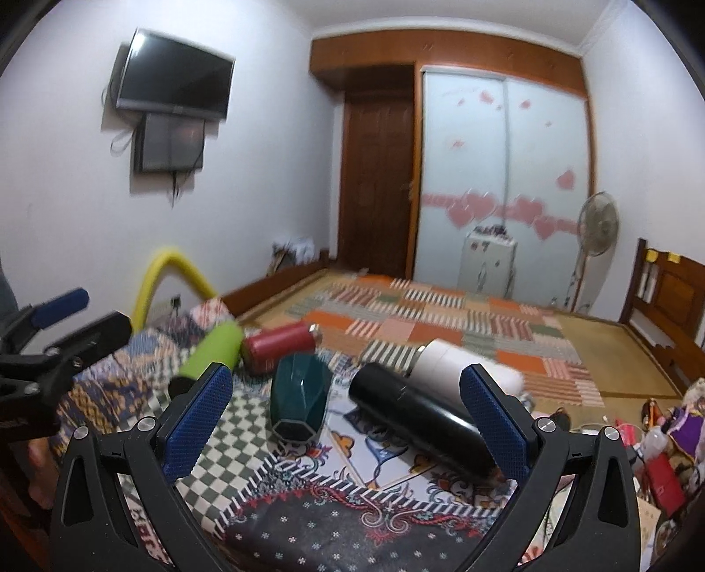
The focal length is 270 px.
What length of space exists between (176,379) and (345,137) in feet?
10.059

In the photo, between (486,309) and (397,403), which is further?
(486,309)

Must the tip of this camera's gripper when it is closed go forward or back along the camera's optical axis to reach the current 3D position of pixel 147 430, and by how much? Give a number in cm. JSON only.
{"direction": "back", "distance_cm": 6.8}

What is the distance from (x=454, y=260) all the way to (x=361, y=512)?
2.182m

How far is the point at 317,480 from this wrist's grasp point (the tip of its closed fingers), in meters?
0.178

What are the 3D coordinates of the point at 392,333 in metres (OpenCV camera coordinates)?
(0.165, 0.145, 0.928)

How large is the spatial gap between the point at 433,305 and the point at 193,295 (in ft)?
4.331

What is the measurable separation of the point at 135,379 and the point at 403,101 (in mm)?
3107

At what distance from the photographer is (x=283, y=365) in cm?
30.4

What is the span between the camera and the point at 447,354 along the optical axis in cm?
30.9

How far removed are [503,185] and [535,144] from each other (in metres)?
0.481

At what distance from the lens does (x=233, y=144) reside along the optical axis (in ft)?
4.849

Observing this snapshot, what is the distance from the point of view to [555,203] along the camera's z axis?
1.612m

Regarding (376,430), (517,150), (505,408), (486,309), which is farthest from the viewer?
(517,150)

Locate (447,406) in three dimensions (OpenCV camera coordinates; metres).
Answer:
(0.105, 0.117, 0.247)

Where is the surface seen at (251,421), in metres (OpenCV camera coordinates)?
(-0.114, 0.159, 0.293)

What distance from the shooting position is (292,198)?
229.0cm

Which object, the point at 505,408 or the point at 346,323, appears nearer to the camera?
the point at 505,408

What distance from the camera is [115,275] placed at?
931mm

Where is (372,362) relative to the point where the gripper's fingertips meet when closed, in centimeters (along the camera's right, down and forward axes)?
(3.4, 4.9, 19.4)

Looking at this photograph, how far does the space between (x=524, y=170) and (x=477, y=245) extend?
2.744ft

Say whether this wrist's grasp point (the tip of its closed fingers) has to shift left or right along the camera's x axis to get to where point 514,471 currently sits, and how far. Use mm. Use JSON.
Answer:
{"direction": "right", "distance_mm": 54}

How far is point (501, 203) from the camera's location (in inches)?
71.68

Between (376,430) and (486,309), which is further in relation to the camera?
(486,309)

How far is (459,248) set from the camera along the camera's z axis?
2077mm

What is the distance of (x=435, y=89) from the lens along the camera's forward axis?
5.597 ft

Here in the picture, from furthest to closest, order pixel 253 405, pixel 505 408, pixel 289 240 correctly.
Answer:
pixel 289 240 > pixel 253 405 > pixel 505 408
